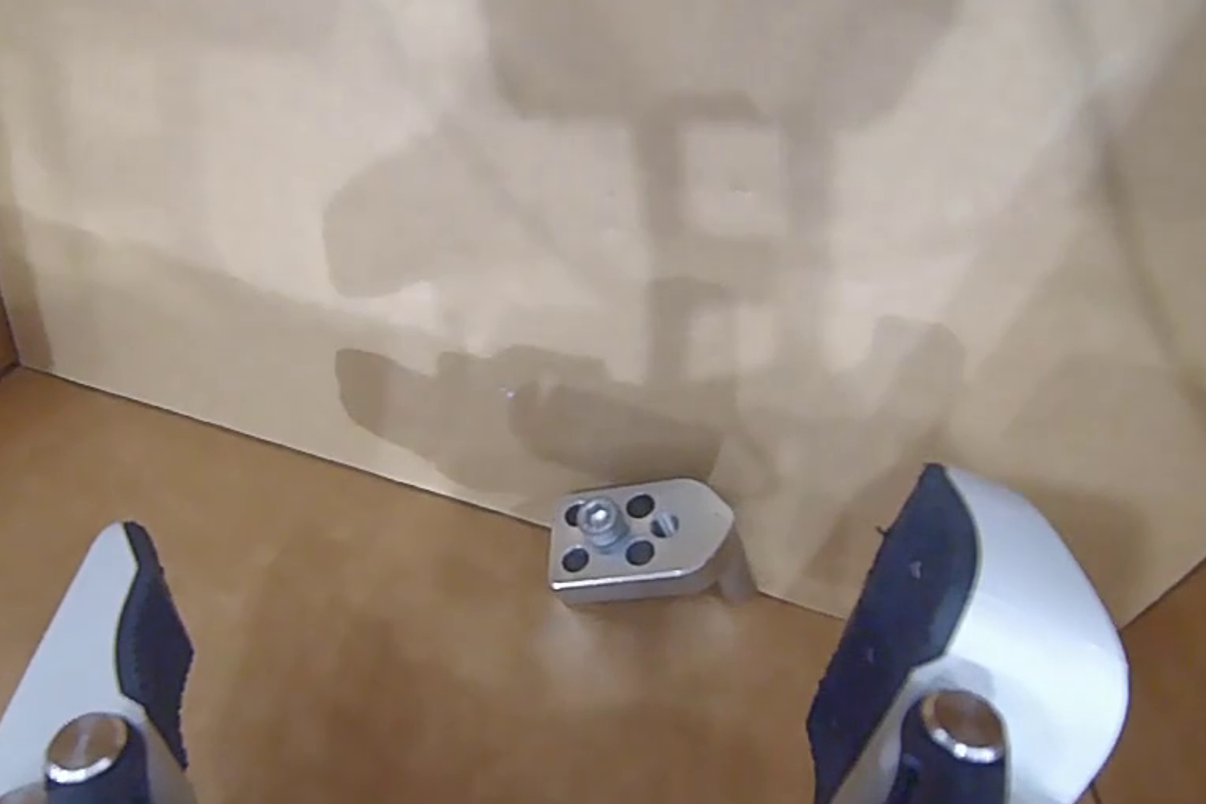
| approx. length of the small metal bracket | 43 millimeters |
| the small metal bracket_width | 26 millimeters |
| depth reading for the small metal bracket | 169 millimeters |
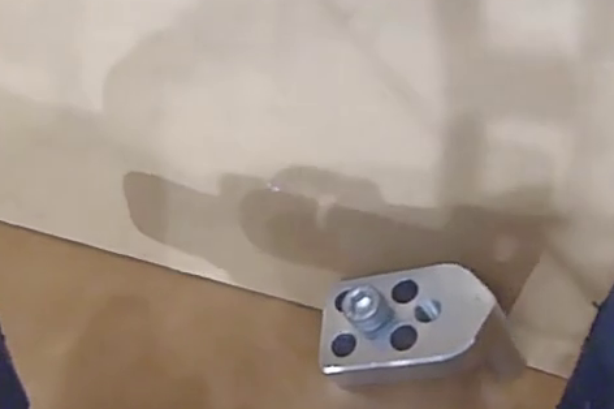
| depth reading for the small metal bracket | 144 millimeters |
